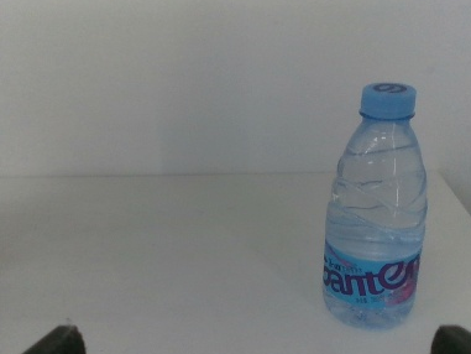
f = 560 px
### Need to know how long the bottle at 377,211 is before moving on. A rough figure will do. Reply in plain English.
From one end to the other, the bottle at 377,211 is roughly 17 centimetres.

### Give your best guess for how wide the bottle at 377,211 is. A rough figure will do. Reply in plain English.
A grasp on the bottle at 377,211 requires a jaw opening of about 6 centimetres.

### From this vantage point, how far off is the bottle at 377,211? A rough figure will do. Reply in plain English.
As far as I can tell, the bottle at 377,211 is 36 centimetres from the camera.

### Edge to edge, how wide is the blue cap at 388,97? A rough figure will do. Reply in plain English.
The blue cap at 388,97 measures 3 centimetres across.

